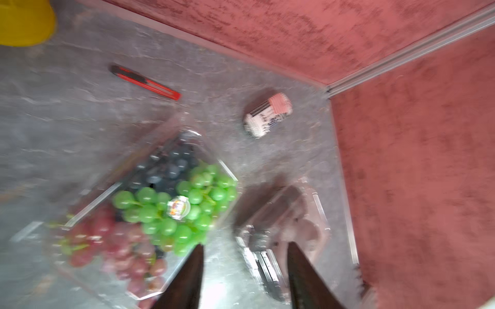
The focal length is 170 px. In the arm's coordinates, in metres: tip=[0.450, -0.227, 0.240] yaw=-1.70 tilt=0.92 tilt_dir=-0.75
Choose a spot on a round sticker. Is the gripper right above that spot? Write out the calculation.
Round sticker: at (179, 207)
Going straight down, the gripper lands at: (172, 222)
Error right in the picture ≈ 0.003 m
Error up in the picture ≈ 0.017 m
Picture right, in the arm's axes = (cos(yaw), sin(yaw)) = (cos(-1.70), sin(-1.70)) = (-0.129, -0.992)
Picture up, in the arm's axes = (-sin(yaw), cos(yaw)) = (0.992, -0.129)
Move = error right · picture right + error up · picture up = 0.003 · (-0.129, -0.992) + 0.017 · (0.992, -0.129) = (0.016, -0.005) m
New position = tip + move = (0.450, -0.227) + (0.016, -0.005) = (0.466, -0.232) m
Length of the move = √(0.016² + (-0.005)²) = 0.017 m
Lined up (within 0.02 m)? 0.017 < 0.02, so yes
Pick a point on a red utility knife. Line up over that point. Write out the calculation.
Red utility knife: at (145, 82)
Going straight down, the gripper lands at: (172, 222)
Error right in the picture ≈ -0.042 m
Error up in the picture ≈ 0.195 m
Picture right, in the arm's axes = (cos(yaw), sin(yaw)) = (cos(-1.70), sin(-1.70)) = (-0.129, -0.992)
Picture up, in the arm's axes = (-sin(yaw), cos(yaw)) = (0.992, -0.129)
Move = error right · picture right + error up · picture up = -0.042 · (-0.129, -0.992) + 0.195 · (0.992, -0.129) = (0.199, 0.017) m
New position = tip + move = (0.450, -0.227) + (0.199, 0.017) = (0.649, -0.210) m
Length of the move = √(0.199² + 0.017²) = 0.200 m
Lined up before the move (within 0.02 m)? 0.200 ≥ 0.02, so no
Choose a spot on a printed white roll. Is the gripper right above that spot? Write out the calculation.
Printed white roll: at (267, 115)
Going straight down, the gripper lands at: (172, 222)
Error right in the picture ≈ 0.199 m
Error up in the picture ≈ 0.196 m
Picture right, in the arm's axes = (cos(yaw), sin(yaw)) = (cos(-1.70), sin(-1.70)) = (-0.129, -0.992)
Picture up, in the arm's axes = (-sin(yaw), cos(yaw)) = (0.992, -0.129)
Move = error right · picture right + error up · picture up = 0.199 · (-0.129, -0.992) + 0.196 · (0.992, -0.129) = (0.169, -0.223) m
New position = tip + move = (0.450, -0.227) + (0.169, -0.223) = (0.619, -0.450) m
Length of the move = √(0.169² + (-0.223)²) = 0.280 m
Lined up (within 0.02 m)? 0.280 ≥ 0.02, so no
